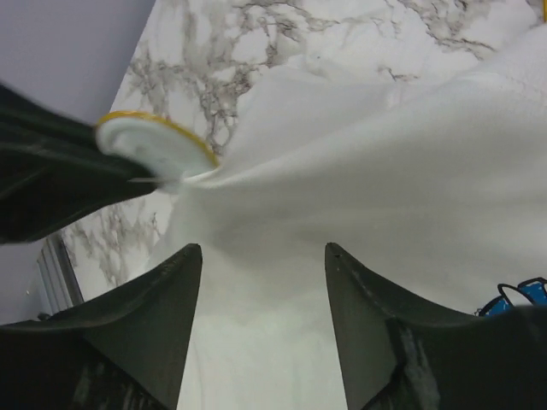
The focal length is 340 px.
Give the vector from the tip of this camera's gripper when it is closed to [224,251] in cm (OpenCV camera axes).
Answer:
(-4.6, 2.5, 19.0)

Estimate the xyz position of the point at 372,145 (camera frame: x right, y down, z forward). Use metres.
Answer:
(0.070, -0.044, 0.243)

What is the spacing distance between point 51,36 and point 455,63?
1.794 ft

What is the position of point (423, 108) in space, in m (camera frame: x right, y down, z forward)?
(0.099, -0.066, 0.224)

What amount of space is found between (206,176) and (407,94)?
18.9cm

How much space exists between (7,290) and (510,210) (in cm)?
86.6

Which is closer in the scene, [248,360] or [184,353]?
[184,353]

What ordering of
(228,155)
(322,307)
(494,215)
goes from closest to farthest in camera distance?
(494,215) < (322,307) < (228,155)

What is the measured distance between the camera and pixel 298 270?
28.0 centimetres

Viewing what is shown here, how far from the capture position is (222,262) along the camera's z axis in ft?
1.11

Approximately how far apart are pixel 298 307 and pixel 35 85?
1.734 feet

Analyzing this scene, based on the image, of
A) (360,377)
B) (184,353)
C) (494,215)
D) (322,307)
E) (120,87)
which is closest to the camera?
(360,377)

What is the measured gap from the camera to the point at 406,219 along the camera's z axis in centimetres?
23.0

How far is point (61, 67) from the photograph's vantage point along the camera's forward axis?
20.37 inches

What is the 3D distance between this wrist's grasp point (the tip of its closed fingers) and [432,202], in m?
0.13

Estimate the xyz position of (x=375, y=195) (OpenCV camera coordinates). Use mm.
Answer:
(73, -9, 246)

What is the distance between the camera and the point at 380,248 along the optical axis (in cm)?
23.9

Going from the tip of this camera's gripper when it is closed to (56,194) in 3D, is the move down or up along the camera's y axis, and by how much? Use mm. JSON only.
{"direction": "up", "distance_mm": 25}

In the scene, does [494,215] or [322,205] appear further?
[322,205]

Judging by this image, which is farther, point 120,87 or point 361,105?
point 120,87

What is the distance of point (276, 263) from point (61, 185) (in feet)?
0.65

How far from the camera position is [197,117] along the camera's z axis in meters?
0.40

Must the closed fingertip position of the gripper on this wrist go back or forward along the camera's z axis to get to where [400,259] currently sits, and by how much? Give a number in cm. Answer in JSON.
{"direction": "forward", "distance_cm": 8.0}

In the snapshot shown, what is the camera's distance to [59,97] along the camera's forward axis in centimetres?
53.9

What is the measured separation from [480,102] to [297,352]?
0.728 ft

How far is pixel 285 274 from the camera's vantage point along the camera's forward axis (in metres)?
0.29

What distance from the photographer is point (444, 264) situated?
0.693ft
